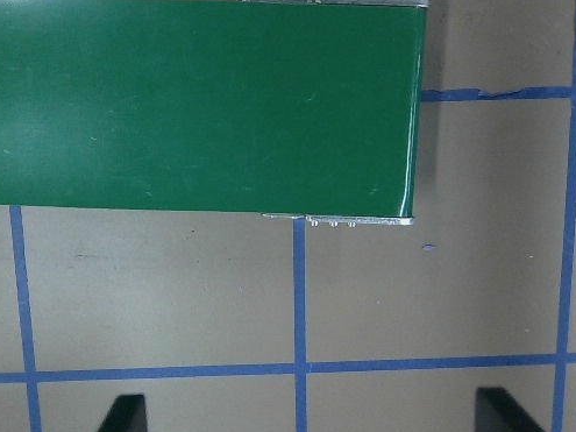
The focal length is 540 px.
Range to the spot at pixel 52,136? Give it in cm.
38.2 cm, roughly.
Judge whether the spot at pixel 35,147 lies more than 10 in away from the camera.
yes
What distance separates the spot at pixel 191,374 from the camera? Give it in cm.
Roughly 49.0 cm.
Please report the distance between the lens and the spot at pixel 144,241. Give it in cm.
About 46.6 cm from the camera.
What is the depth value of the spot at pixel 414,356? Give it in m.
Maybe 0.497 m.
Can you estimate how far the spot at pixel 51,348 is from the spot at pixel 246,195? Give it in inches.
I get 9.6 in.
